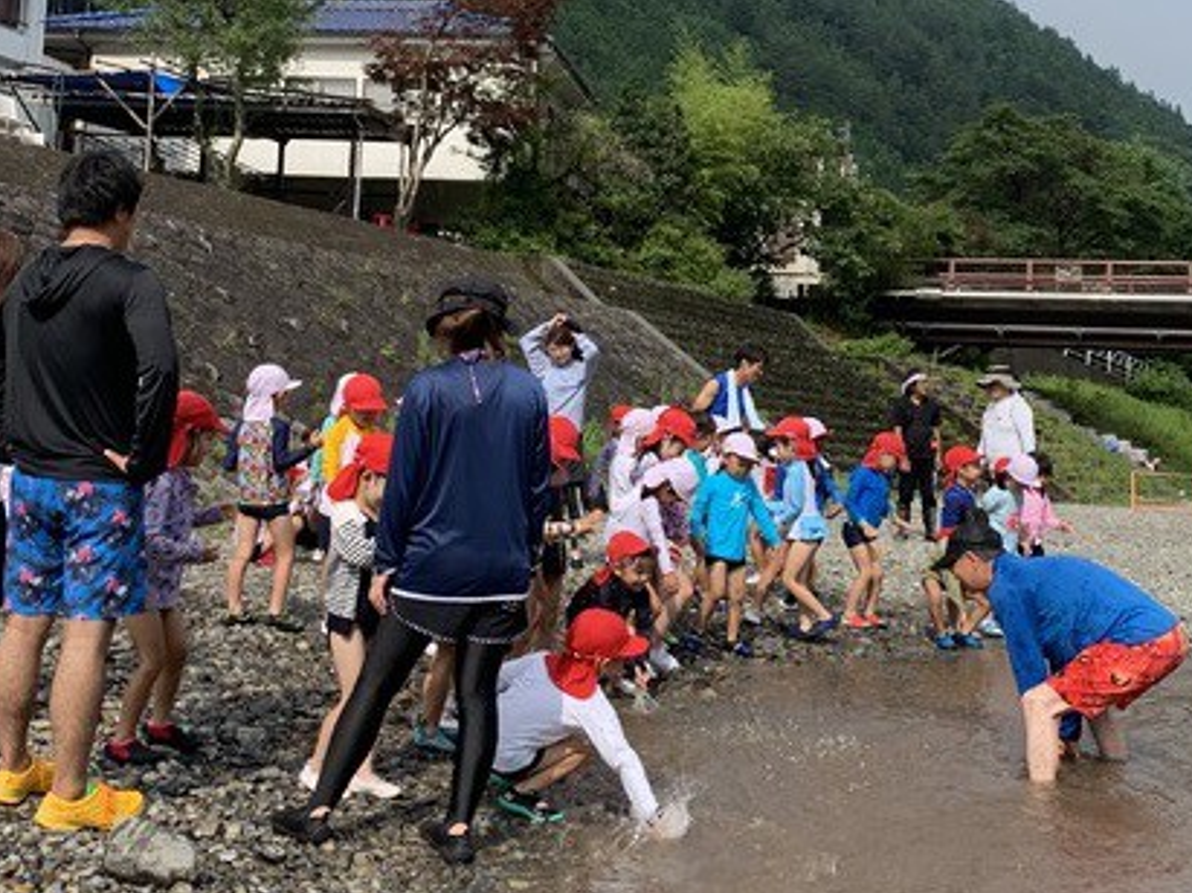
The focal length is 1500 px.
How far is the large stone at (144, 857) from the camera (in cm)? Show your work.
Opposite edges: (102, 856), (199, 856)
Real size ≈ 28.1 cm
Apparent size = 199 - 102 = 97 px
Distance from the camera = focal length * real size / apparent size = 1500 * 28.1 / 97 = 434.5 cm
